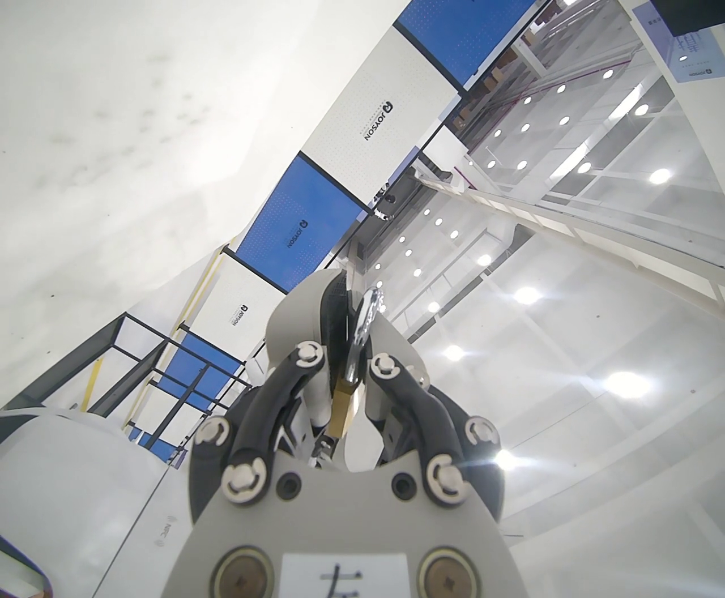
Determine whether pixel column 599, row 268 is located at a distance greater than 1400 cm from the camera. No.
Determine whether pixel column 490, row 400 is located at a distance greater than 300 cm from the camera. Yes.
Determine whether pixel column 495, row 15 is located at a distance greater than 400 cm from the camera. No.
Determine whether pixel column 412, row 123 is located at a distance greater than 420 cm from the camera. No.
